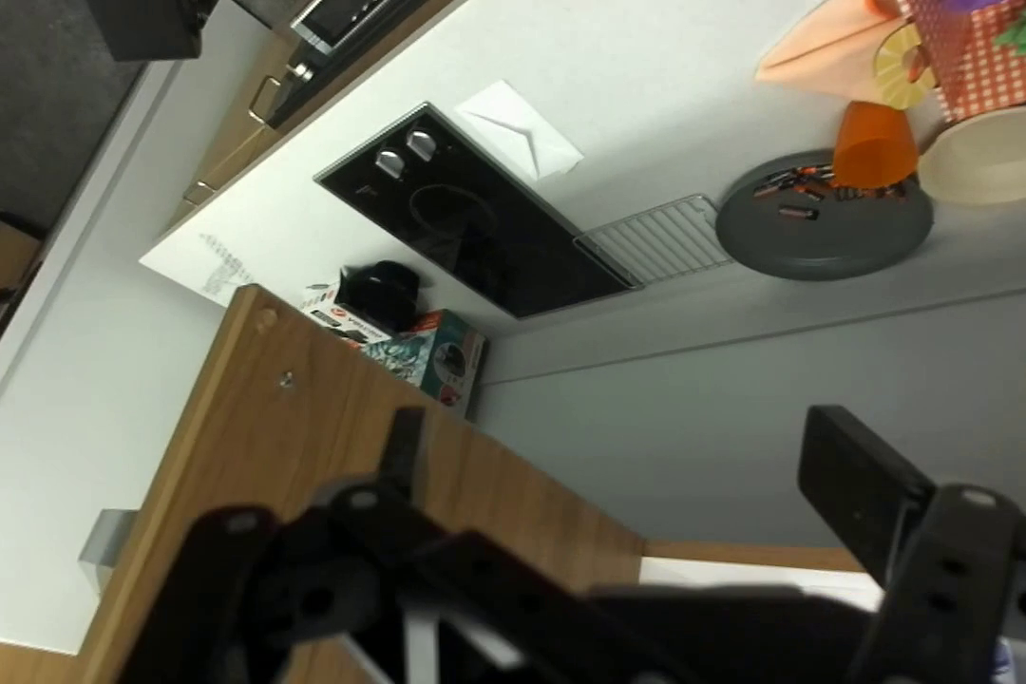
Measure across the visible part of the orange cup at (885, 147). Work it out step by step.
Actual span ≈ 8.2 cm
Edge pixels: (837, 141), (918, 152)
Span in pixels = √((918 − 837)² + (152 − 141)²) = 82 px
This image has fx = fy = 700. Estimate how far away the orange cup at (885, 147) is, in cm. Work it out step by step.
Distance from the camera = focal length × actual span ÷ span in pixels = 700 × 8.2 ÷ 82 = 70.0 cm
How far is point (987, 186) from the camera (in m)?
0.804
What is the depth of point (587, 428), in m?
1.233
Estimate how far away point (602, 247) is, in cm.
112.6
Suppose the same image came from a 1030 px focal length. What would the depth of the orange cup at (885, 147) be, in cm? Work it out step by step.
Distance from the camera = focal length × actual span ÷ span in pixels = 1030 × 8.2 ÷ 82 = 103.0 cm
